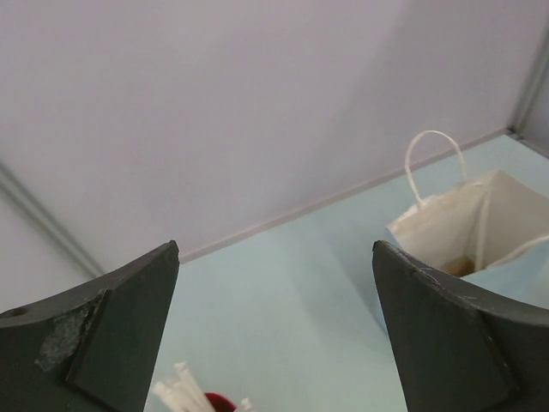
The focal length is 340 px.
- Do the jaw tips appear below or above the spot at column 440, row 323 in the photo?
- above
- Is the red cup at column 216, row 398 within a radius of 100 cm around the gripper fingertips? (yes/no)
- yes
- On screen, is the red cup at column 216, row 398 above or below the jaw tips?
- below
